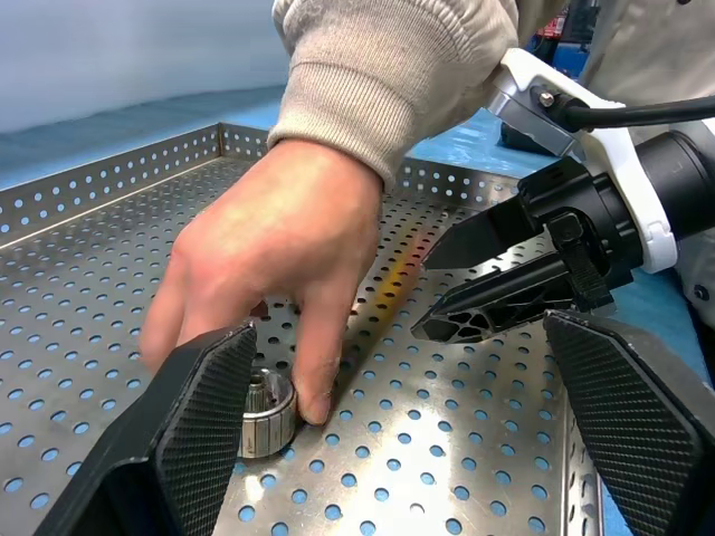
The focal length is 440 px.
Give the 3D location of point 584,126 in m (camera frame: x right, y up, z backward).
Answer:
(0.084, 0.055, -0.164)

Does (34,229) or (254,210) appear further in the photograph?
(34,229)

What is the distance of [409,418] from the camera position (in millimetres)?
207

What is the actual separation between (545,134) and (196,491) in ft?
0.598

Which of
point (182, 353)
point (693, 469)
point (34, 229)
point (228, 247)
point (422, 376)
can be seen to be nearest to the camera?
point (693, 469)

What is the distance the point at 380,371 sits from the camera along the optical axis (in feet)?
0.751

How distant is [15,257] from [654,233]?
0.375 metres

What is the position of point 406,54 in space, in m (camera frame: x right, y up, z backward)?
(0.018, 0.087, -0.174)

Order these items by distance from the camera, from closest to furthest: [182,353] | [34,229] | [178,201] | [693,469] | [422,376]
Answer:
[693,469] → [182,353] → [422,376] → [34,229] → [178,201]

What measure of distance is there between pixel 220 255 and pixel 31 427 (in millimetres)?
118

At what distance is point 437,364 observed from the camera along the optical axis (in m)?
0.236

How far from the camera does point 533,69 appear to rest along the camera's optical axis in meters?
0.174

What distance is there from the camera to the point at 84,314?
253 millimetres

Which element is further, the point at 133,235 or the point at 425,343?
the point at 133,235

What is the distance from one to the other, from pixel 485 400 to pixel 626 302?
0.163m

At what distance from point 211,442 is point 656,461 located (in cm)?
7.2

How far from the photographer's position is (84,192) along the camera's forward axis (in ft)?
1.191

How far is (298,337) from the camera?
19.6 cm

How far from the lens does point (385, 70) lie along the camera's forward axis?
175 millimetres

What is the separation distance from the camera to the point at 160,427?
0.064 m

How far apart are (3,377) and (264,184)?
0.533 feet

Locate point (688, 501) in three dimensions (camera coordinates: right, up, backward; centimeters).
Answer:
(4.7, -3.3, -6.2)
